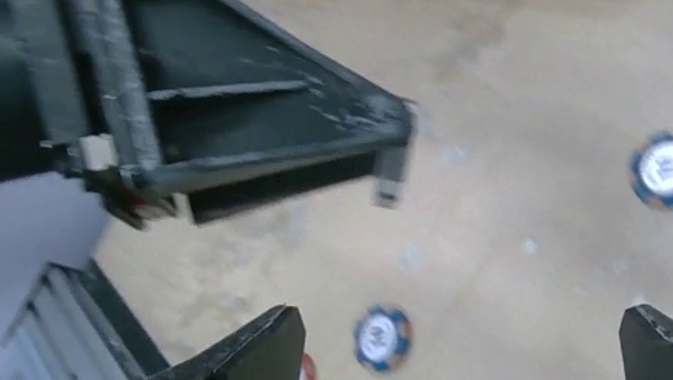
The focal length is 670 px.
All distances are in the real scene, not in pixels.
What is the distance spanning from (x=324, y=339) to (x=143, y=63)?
0.885 feet

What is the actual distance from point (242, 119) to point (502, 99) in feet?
0.770

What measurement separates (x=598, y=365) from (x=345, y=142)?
18.5cm

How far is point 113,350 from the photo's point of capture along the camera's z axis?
593 millimetres

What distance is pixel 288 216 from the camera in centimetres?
50.5

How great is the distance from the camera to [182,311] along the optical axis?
1.823 ft

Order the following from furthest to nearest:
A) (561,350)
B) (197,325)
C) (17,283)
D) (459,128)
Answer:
1. (17,283)
2. (197,325)
3. (459,128)
4. (561,350)

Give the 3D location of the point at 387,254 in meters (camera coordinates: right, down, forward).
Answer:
(0.033, 0.041, 0.426)

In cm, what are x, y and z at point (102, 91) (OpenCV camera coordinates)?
(-6.1, -2.6, 19.6)

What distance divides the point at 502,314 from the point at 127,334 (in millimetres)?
360

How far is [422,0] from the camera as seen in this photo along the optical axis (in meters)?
0.486

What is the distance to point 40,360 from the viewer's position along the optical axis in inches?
26.29

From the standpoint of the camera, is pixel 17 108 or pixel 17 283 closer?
pixel 17 108

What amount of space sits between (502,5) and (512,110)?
0.079m

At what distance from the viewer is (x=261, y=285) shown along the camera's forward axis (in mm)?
501

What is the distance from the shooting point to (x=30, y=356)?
68.5 cm

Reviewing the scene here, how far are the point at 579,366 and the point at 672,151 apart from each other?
0.119 metres

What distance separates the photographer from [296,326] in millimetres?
146

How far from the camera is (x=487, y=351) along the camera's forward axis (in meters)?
0.353

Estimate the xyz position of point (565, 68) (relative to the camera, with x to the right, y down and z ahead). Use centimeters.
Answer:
(13.4, -7.2, 38.1)

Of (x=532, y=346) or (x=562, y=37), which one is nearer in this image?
(x=532, y=346)

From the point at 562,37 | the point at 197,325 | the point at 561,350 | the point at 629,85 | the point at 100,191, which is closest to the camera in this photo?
the point at 100,191

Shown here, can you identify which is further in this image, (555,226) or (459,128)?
(459,128)
